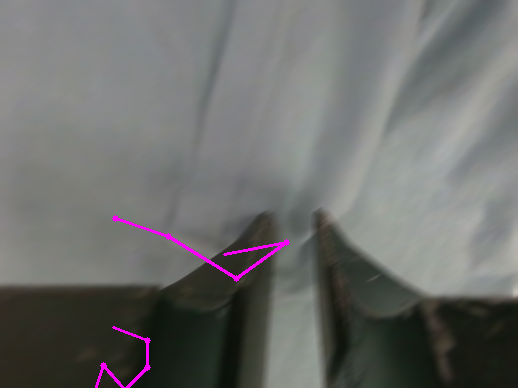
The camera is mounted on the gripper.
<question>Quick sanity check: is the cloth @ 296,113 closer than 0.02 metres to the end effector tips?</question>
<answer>No</answer>
